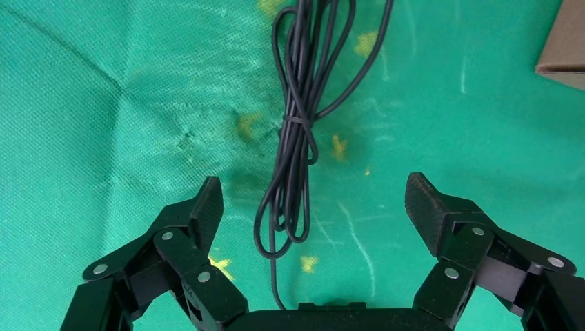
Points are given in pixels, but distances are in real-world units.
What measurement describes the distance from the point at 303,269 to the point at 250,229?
47 mm

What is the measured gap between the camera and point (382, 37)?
0.507 feet

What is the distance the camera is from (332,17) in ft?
0.443

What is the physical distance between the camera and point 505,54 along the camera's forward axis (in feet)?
0.603

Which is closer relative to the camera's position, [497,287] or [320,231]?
[497,287]

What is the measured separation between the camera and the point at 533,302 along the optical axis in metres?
0.088

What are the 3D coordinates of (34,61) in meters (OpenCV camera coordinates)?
(-0.103, -0.043, 0.118)

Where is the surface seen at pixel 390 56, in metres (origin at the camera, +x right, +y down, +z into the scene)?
(0.052, -0.061, 0.162)

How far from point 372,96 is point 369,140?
2.5 cm

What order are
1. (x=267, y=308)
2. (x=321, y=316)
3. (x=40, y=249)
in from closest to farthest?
(x=321, y=316)
(x=40, y=249)
(x=267, y=308)

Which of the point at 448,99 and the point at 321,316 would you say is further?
the point at 448,99

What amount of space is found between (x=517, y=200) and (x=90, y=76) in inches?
11.23

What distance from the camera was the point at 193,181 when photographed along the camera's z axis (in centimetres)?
15.2

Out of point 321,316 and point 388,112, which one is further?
point 388,112

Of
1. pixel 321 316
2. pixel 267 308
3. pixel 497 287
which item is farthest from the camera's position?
pixel 267 308

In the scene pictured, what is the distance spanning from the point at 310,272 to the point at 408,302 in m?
0.094

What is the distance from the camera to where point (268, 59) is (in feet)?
0.469

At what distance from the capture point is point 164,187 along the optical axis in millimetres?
148

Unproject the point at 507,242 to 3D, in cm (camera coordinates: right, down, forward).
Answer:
(7.0, 2.4, 9.8)

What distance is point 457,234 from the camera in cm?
10.9

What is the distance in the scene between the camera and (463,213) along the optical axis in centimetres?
11.2

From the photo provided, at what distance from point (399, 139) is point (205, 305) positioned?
14.6cm

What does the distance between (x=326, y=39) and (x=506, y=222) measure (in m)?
0.207
